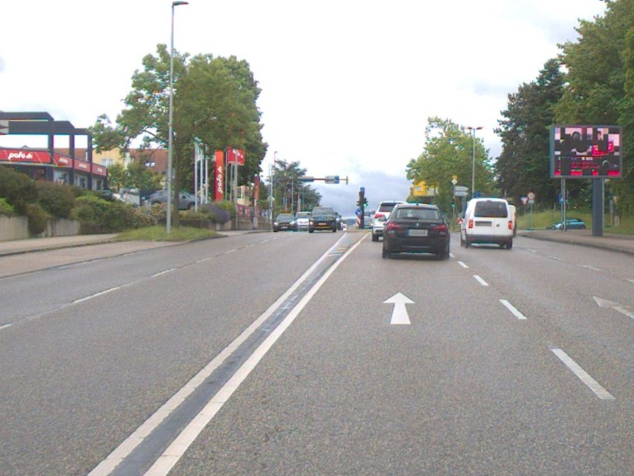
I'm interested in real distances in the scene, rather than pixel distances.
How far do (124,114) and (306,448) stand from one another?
4969 centimetres

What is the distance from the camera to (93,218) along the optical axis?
6166 cm

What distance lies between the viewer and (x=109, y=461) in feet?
22.2

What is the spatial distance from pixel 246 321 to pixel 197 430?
6.71m

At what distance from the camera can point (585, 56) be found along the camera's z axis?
68.9 metres

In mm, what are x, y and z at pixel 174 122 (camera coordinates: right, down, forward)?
(-6396, -4967, 50778)

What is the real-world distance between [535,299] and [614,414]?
949 cm

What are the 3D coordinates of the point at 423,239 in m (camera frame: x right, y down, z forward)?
(2.78, 0.03, 29.14)

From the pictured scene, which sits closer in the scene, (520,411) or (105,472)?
(105,472)

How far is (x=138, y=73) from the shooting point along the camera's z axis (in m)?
53.0

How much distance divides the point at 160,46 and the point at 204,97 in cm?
344

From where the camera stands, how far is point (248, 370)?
1030cm

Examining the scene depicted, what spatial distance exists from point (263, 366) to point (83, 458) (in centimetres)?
370

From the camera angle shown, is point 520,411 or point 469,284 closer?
point 520,411

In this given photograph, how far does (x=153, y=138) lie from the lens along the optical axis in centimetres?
5748

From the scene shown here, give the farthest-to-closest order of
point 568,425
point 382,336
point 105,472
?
point 382,336 → point 568,425 → point 105,472

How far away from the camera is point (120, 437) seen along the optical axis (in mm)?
7532

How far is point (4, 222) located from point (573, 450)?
142 feet

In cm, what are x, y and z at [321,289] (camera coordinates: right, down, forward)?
(8, 84, 1916)

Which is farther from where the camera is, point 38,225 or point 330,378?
point 38,225

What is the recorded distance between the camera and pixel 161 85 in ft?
173

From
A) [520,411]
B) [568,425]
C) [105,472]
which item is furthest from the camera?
[520,411]

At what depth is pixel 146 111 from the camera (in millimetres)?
54241
